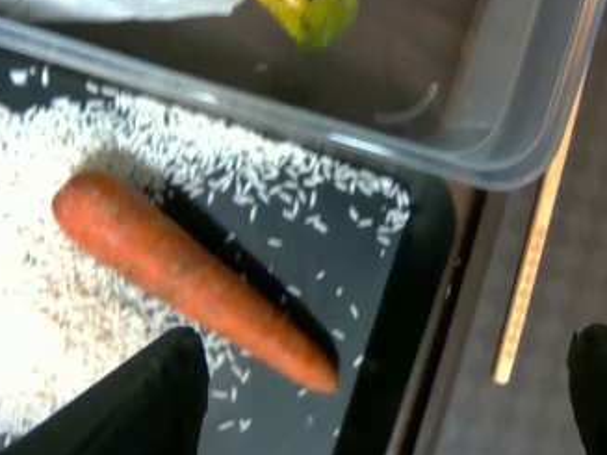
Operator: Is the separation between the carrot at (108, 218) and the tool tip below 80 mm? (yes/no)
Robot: no
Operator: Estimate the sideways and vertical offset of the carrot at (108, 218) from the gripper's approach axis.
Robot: left 102 mm / down 48 mm
